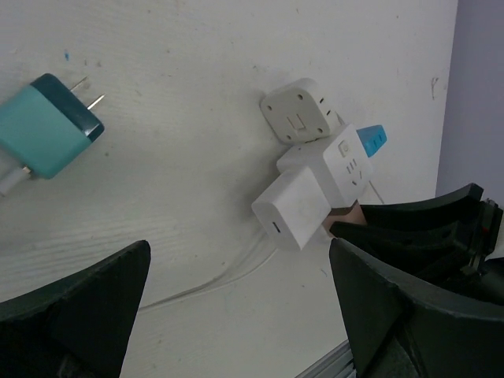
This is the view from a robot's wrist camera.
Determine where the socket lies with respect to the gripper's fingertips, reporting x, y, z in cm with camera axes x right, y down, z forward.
(8.4, -5.1, 12.4)
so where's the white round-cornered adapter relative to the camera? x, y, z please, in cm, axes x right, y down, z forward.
(3.6, -7.2, 27.4)
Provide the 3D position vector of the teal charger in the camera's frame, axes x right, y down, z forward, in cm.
(-11.1, -3.5, 16.1)
